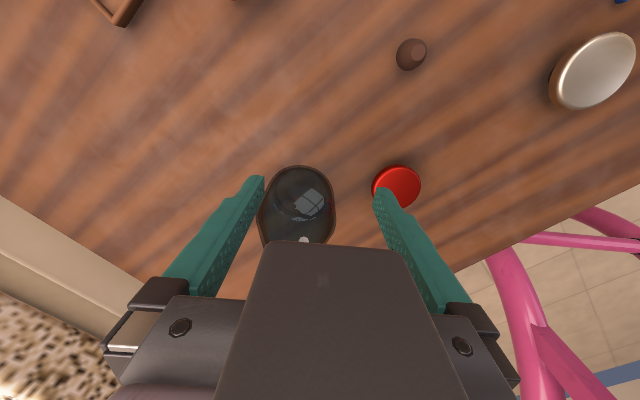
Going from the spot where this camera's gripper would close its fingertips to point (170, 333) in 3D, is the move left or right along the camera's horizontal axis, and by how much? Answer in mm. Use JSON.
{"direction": "left", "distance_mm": 34}

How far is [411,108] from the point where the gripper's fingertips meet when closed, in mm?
147

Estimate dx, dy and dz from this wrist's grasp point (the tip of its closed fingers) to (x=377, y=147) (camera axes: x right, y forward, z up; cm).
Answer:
(6.5, 8.7, 5.3)

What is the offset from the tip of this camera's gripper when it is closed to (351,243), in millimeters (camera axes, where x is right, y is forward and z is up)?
(44, 151, -67)

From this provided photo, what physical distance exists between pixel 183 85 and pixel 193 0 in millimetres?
71

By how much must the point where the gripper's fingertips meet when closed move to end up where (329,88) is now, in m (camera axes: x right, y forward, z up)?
(0.010, 0.060, 0.106)

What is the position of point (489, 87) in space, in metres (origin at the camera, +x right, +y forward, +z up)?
(0.170, 0.227, 0.113)

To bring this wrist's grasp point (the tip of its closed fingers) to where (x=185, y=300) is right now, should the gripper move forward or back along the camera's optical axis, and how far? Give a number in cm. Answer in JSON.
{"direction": "back", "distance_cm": 11.0}

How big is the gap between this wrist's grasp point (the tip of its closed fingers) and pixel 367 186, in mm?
125

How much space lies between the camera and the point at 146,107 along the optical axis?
0.24 m

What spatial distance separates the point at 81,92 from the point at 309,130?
0.23 metres

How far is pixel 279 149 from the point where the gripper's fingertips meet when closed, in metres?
0.11

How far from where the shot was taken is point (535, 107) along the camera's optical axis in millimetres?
236

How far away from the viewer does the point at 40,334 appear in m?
0.28

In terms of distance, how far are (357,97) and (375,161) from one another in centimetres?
7.3

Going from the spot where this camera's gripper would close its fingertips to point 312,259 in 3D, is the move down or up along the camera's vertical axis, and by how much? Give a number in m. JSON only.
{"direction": "down", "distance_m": 0.018}

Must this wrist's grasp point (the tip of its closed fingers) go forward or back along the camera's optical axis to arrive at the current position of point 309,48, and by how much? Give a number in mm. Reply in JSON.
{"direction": "forward", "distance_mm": 44}

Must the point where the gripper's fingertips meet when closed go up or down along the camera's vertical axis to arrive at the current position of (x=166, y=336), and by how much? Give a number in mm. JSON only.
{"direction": "down", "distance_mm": 37}

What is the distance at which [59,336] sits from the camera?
0.29 metres

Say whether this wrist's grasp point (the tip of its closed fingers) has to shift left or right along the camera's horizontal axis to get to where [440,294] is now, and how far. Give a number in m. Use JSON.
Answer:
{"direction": "right", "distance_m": 0.044}
